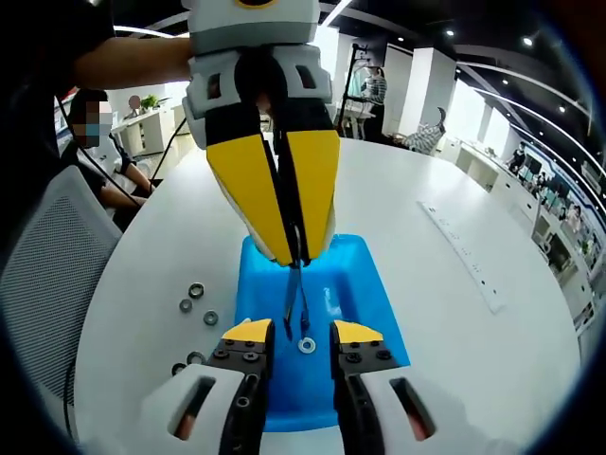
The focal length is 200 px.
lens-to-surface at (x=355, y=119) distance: 199.2 cm.
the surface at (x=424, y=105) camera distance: 280.0 cm.
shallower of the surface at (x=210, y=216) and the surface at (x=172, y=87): The surface at (x=210, y=216).
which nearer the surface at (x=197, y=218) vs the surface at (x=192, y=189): The surface at (x=197, y=218).
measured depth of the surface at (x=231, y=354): 7.0 cm.
